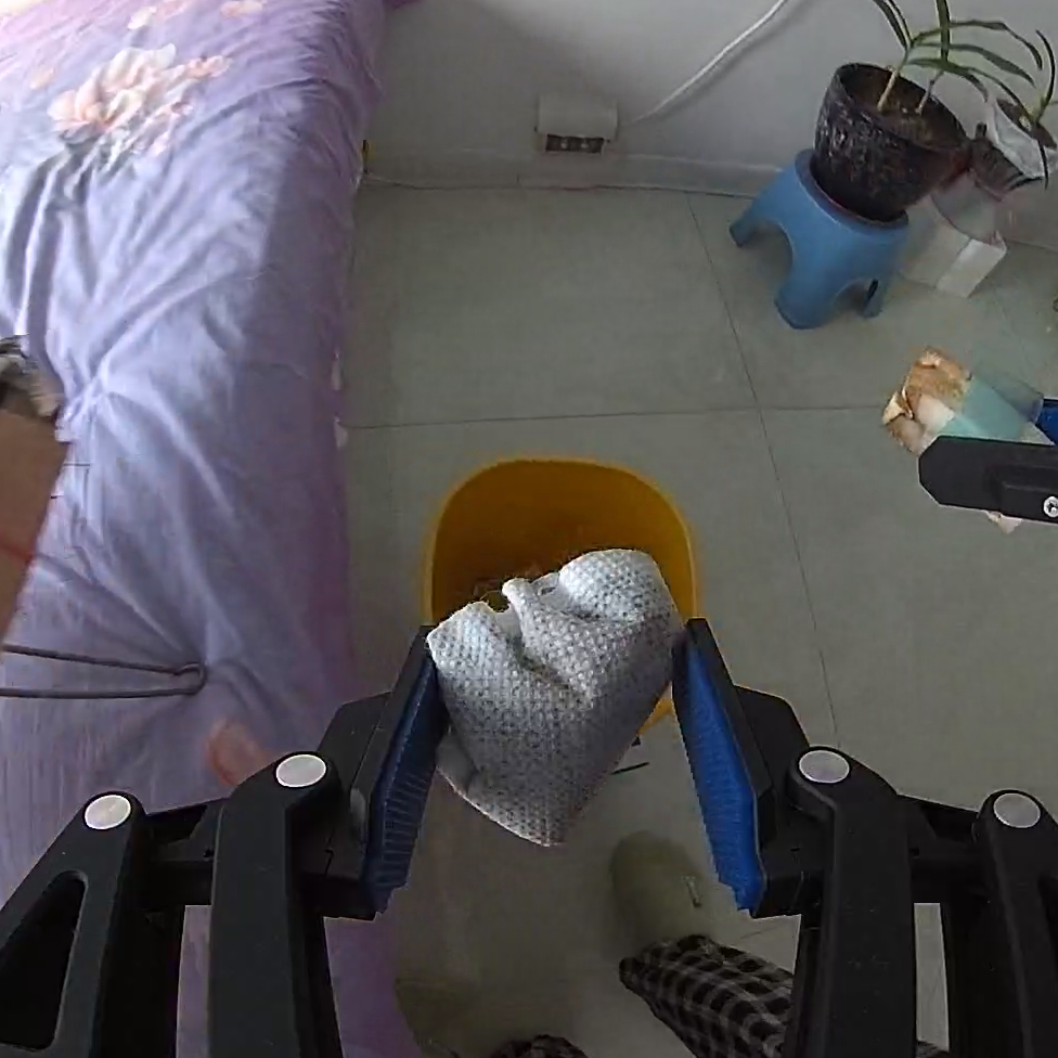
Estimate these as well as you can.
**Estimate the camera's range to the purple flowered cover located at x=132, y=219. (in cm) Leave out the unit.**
46.0

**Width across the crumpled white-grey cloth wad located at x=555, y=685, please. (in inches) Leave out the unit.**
1.4

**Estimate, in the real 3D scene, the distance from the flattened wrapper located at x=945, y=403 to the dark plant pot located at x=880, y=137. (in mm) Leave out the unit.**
901

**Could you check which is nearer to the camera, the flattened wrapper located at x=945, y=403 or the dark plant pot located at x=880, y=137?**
flattened wrapper

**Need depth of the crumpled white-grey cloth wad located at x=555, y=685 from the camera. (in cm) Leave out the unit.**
10.0

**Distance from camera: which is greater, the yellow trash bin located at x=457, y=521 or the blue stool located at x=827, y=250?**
blue stool

